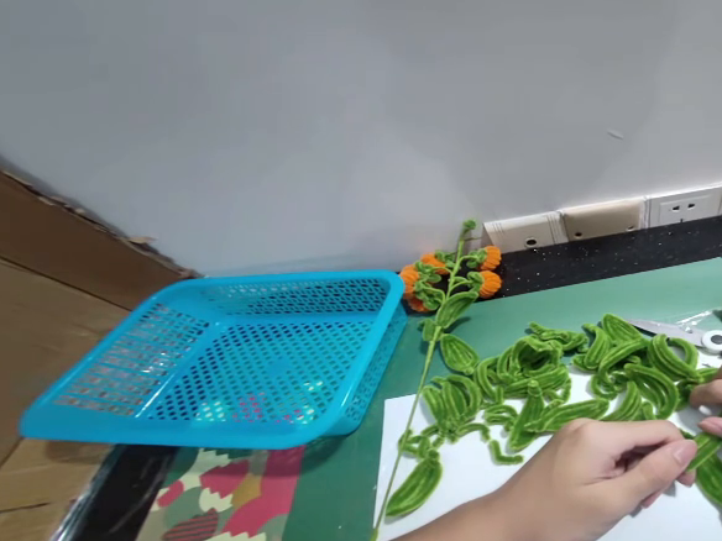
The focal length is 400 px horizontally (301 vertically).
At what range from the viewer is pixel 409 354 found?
1.296ft

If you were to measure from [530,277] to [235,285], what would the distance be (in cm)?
31.2

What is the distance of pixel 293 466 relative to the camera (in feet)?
1.138

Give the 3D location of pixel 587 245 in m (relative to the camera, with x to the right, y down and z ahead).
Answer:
(0.235, -0.046, 0.403)

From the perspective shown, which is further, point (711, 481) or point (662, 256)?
point (662, 256)

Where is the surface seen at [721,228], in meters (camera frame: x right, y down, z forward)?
(0.362, -0.075, 0.328)

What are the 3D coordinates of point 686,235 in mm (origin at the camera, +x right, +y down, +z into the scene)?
(327, -64, 345)

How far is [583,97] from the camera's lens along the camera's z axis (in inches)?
12.76

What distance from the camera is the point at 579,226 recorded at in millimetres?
400

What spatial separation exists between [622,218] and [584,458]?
0.336m

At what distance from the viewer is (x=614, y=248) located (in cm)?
37.8

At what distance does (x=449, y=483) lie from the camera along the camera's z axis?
26.5 centimetres

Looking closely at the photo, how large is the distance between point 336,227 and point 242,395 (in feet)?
0.764

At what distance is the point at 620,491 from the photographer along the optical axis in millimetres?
154

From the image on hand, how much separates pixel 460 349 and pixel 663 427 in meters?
0.202

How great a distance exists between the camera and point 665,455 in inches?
6.22

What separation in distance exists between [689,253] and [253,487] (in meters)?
0.471

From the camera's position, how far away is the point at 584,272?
14.47 inches

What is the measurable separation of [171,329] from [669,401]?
0.502 meters
